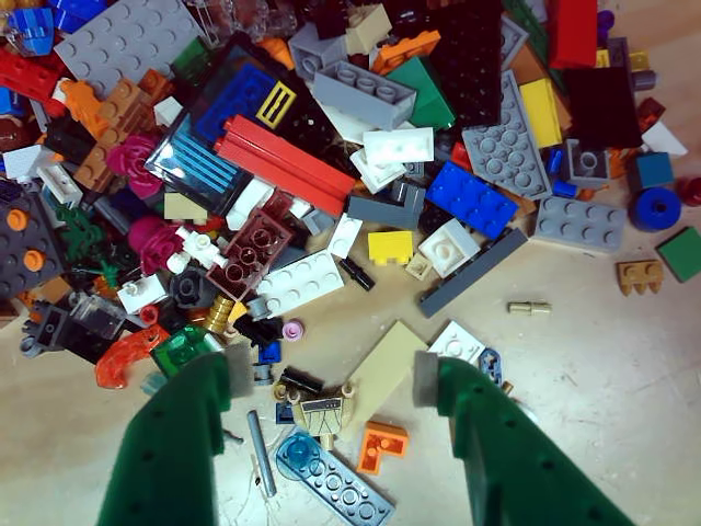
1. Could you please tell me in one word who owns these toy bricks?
Unknown
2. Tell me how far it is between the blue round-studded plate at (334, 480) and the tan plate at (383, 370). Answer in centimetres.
7.0 centimeters.
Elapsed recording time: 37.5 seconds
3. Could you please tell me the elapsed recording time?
The elapsed recording time is 37.5 seconds.
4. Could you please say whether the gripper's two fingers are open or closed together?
They are open
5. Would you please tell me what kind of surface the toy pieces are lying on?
A light wooden-looking surface
